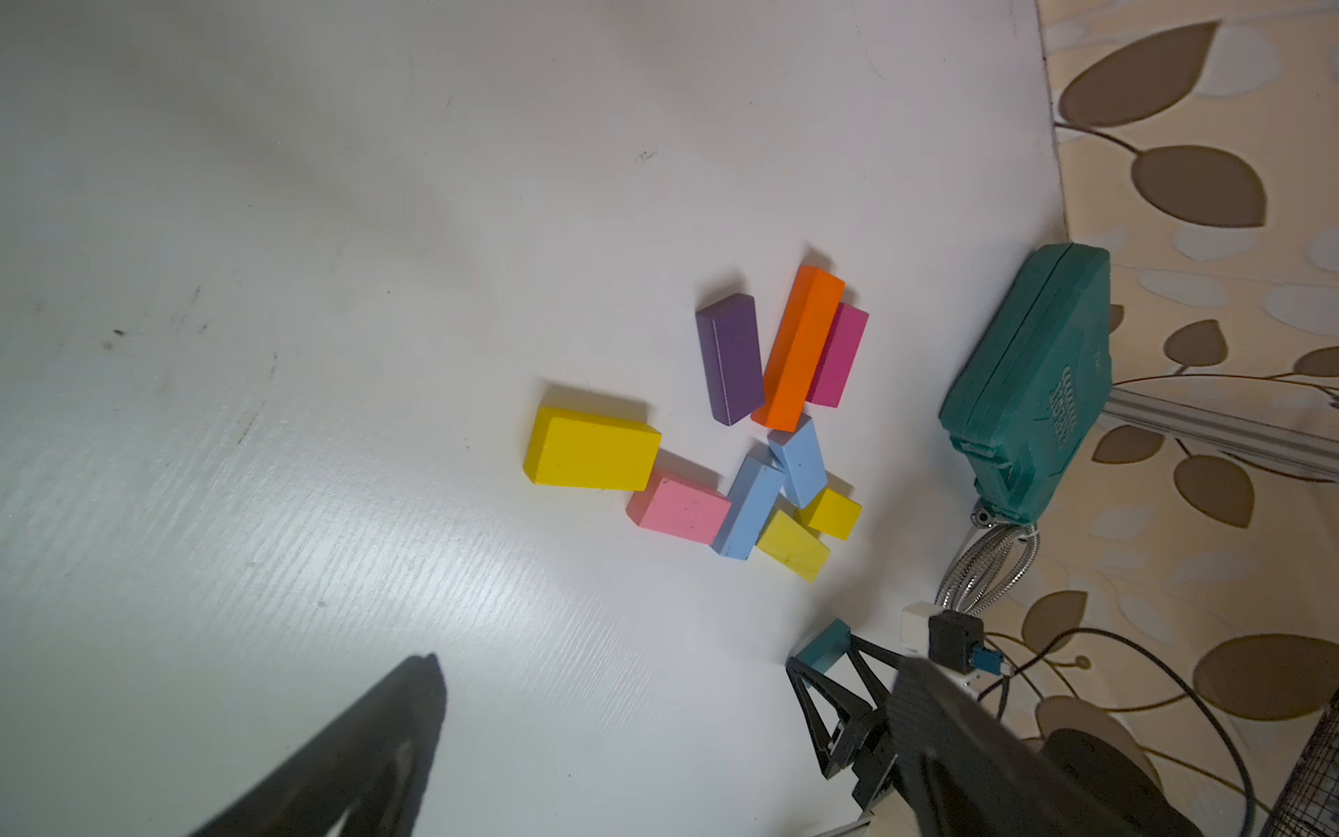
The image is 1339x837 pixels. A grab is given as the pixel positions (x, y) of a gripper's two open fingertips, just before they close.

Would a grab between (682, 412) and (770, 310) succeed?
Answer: Yes

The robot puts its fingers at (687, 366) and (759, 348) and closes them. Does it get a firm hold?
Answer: Yes

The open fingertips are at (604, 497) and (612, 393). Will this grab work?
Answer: Yes

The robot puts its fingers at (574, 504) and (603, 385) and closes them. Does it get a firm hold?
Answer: Yes

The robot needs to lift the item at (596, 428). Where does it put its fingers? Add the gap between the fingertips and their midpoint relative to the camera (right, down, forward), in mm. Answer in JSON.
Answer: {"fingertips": [[576, 499], [607, 391]], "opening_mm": 52, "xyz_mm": [-37, 13, 222]}

